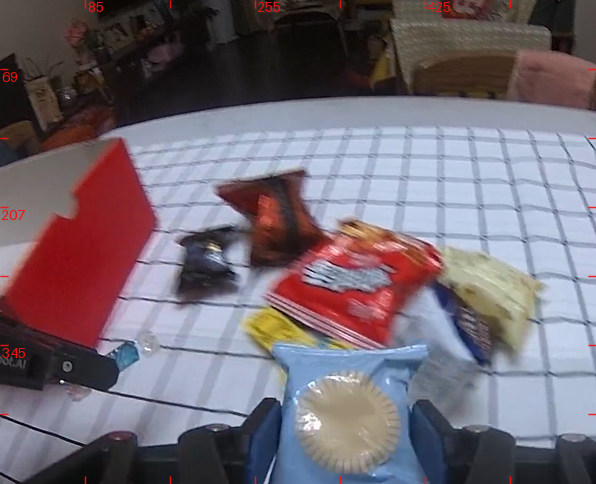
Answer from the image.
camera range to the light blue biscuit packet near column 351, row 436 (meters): 0.123
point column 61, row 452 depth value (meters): 0.263
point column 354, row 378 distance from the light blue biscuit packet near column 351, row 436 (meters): 0.021
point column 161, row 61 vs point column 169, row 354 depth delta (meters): 3.142
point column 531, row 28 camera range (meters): 1.561
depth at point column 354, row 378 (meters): 0.139
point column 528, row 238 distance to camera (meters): 0.349
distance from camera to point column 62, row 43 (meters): 2.673
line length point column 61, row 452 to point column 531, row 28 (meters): 2.042
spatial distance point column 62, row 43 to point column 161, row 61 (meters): 0.962
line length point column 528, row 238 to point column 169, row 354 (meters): 0.310
